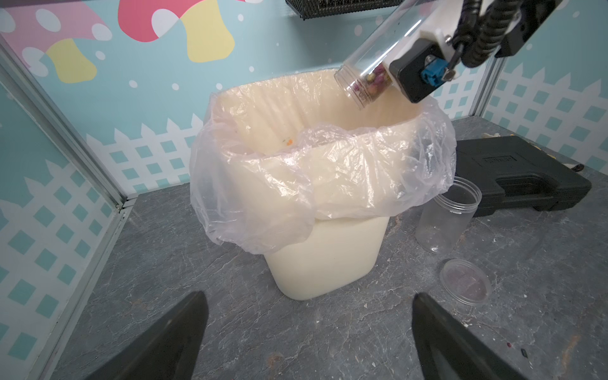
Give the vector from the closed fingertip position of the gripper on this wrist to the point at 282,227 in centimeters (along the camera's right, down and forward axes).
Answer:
(-2.1, -1.6, 8.6)

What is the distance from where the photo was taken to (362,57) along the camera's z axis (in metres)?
0.217

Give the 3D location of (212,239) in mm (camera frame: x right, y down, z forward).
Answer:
(-99, 54, 221)

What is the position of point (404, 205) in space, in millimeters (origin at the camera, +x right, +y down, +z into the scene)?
(85, 17, 184)

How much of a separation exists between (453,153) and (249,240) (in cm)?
22.2

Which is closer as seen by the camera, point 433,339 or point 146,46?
point 433,339

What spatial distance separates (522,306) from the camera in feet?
1.019

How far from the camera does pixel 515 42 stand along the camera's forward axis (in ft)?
0.570

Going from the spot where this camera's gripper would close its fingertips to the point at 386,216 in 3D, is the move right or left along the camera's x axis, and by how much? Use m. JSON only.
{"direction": "right", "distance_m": 0.068}

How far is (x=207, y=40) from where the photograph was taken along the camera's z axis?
470 mm

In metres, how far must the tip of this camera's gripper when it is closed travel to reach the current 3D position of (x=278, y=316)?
0.272

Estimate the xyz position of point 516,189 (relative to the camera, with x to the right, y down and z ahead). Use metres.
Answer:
(0.421, 0.011, 0.425)

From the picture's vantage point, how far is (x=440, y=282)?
0.344 metres

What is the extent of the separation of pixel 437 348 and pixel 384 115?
0.774ft

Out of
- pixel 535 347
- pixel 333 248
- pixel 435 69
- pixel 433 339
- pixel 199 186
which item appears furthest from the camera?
pixel 535 347

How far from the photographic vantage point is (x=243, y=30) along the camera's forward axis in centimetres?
47.8

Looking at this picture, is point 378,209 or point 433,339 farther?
point 378,209

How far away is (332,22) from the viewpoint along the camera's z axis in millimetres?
519

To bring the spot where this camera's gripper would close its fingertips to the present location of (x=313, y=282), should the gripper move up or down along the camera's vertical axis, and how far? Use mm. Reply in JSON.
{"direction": "down", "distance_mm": 78}

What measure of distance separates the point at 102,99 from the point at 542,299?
889 millimetres

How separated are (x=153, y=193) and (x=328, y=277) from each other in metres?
0.530

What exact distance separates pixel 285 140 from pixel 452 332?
329mm

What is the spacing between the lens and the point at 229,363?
0.287m

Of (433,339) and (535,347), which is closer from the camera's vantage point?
(433,339)

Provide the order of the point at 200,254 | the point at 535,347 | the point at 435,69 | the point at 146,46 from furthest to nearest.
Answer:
the point at 146,46 > the point at 200,254 > the point at 535,347 > the point at 435,69

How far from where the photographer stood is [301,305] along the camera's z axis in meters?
0.334

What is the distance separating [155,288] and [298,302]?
258 mm
